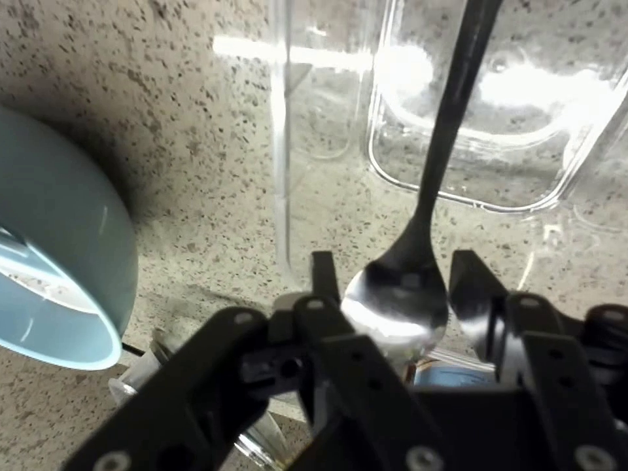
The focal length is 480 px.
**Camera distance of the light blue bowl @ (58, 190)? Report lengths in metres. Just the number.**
0.238

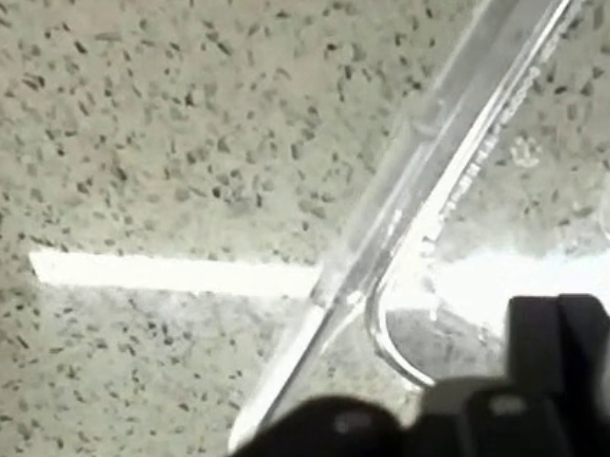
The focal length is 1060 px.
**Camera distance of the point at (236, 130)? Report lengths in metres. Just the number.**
0.284

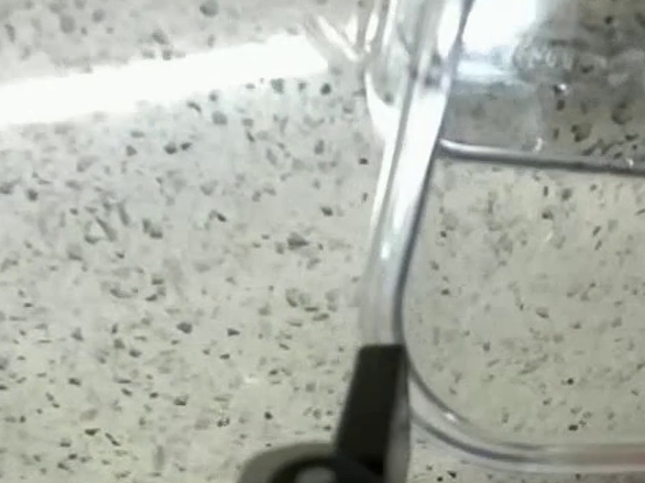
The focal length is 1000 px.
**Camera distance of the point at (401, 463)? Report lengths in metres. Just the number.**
0.133

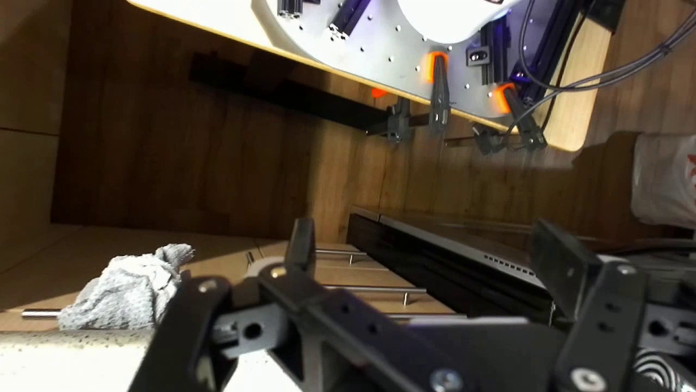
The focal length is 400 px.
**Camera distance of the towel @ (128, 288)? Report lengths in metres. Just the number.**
0.459

